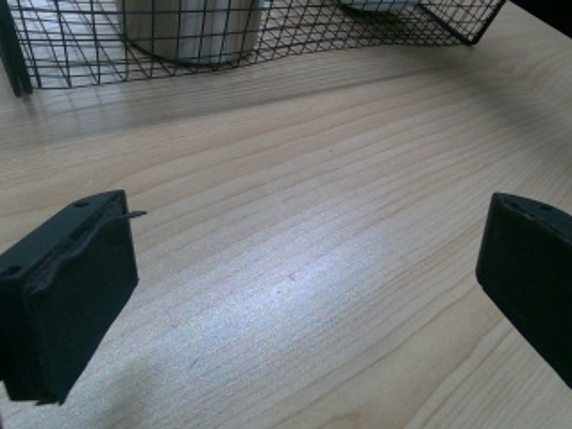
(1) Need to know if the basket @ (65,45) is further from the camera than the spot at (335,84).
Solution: No
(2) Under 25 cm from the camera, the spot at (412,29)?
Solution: No
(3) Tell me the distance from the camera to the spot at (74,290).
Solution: The depth is 6.8 cm.
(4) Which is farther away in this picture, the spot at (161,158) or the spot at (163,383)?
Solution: The spot at (161,158) is the farther one.
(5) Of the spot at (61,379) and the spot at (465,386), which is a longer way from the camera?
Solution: It would be the spot at (465,386).
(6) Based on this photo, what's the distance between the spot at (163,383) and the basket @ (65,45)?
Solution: My estimate is 17.4 cm.
